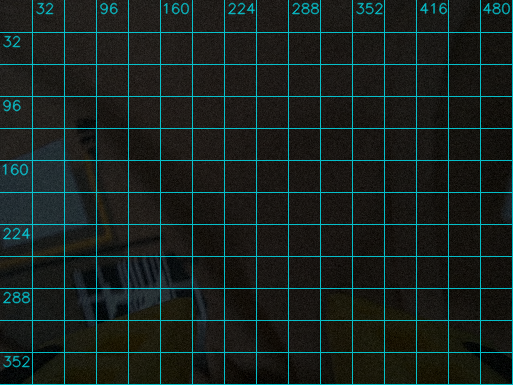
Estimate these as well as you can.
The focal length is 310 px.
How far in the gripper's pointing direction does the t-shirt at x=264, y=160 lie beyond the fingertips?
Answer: 4.3 centimetres
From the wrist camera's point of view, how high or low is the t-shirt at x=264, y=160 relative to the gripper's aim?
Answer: 3.2 centimetres up
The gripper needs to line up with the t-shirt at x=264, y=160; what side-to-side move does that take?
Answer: 0.2 centimetres right
